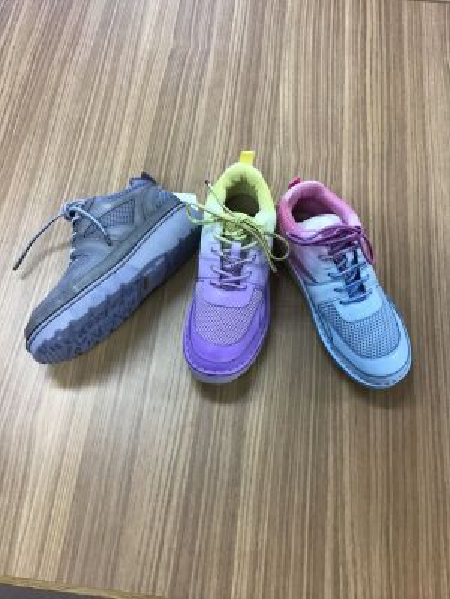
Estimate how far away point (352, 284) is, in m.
0.62
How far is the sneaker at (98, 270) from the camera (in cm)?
67.9
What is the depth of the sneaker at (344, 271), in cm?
66.6
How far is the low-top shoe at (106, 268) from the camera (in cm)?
67.9
